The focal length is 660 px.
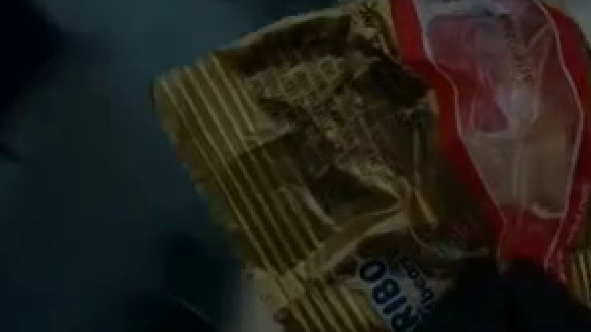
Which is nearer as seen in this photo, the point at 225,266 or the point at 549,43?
the point at 549,43

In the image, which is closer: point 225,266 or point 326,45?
point 326,45

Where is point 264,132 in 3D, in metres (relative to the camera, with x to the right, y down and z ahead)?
(-0.005, -0.005, 0.111)

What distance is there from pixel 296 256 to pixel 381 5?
44 mm

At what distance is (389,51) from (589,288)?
5.2cm

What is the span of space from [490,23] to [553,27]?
0.01 meters

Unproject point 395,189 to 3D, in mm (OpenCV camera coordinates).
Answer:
(16, 4, 105)

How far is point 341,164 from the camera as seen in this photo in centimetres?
10.7

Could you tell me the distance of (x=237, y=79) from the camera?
0.373 feet

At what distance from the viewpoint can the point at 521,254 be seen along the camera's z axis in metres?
0.10

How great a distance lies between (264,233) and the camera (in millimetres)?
109

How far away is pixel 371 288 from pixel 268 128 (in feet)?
0.10

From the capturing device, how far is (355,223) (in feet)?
0.34

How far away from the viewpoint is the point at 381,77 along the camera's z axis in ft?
0.35

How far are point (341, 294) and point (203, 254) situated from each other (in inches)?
10.98

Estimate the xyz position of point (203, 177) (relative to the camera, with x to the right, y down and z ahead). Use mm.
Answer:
(-14, 2, 112)

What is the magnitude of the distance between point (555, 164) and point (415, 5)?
0.04 m

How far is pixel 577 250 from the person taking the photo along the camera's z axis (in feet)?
0.33

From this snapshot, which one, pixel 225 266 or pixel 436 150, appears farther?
pixel 225 266

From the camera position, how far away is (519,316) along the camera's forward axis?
79 millimetres

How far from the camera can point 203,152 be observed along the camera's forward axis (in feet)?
0.37
